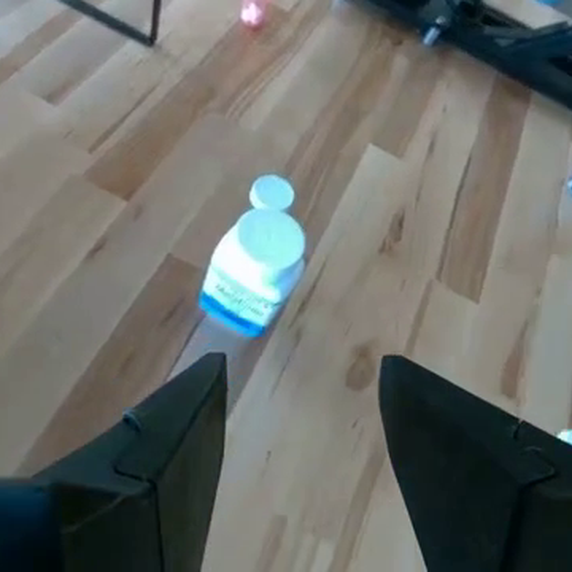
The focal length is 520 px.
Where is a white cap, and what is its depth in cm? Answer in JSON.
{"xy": [270, 196], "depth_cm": 31.7}
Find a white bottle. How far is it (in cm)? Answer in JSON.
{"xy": [256, 262], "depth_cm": 27.0}
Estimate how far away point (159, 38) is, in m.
0.447
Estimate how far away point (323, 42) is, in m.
0.503
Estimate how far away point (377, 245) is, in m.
0.403
